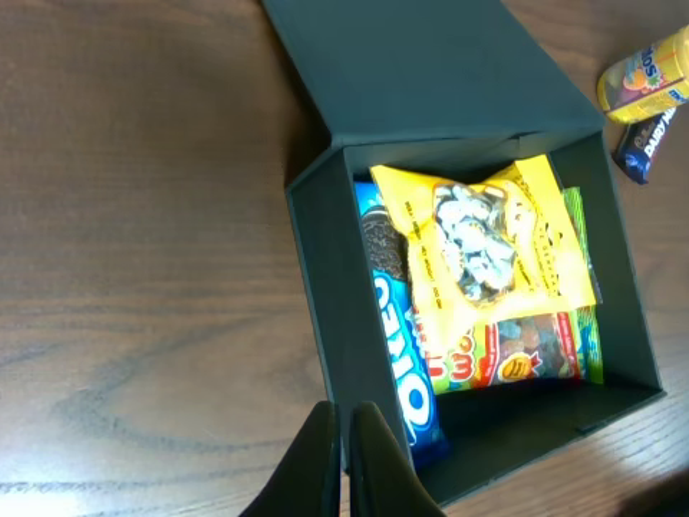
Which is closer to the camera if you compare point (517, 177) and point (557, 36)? Point (517, 177)
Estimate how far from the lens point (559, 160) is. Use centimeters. 33.6 centimetres
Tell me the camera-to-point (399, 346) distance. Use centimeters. 26.5 centimetres
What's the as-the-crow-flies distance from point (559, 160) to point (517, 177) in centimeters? 4.0 centimetres
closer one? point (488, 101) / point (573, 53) Point (488, 101)
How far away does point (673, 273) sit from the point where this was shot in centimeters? 44.7 centimetres
